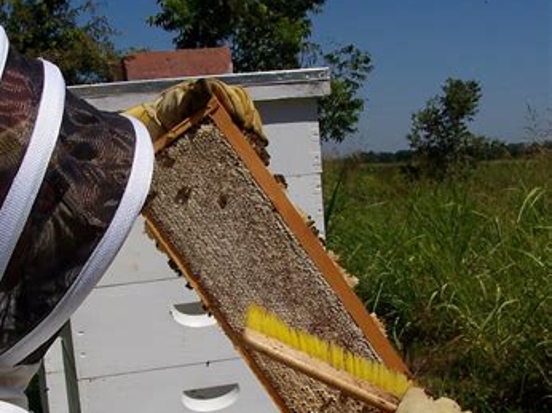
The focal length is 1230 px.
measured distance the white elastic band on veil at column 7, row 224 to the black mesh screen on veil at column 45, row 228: 0.05 m.
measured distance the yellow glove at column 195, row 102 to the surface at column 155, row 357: 0.68 m.
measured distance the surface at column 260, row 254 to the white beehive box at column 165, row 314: 0.55 m.
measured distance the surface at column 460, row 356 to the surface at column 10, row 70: 1.95 m.
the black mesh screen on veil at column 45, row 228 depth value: 1.14 m.
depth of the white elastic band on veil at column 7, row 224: 1.09 m.
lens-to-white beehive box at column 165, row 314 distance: 2.10 m.
